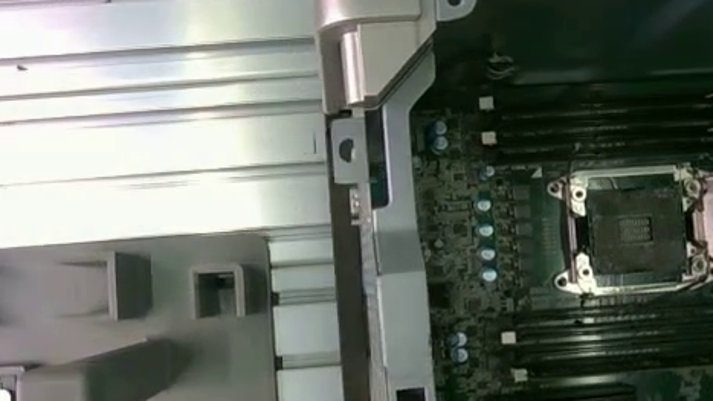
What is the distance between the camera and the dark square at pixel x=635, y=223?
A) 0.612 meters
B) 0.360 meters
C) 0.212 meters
B
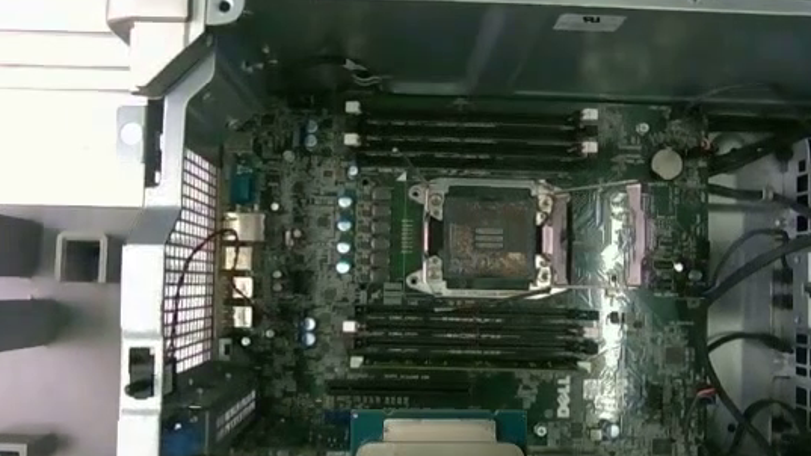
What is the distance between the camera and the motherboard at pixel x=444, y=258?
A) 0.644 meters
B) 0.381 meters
B
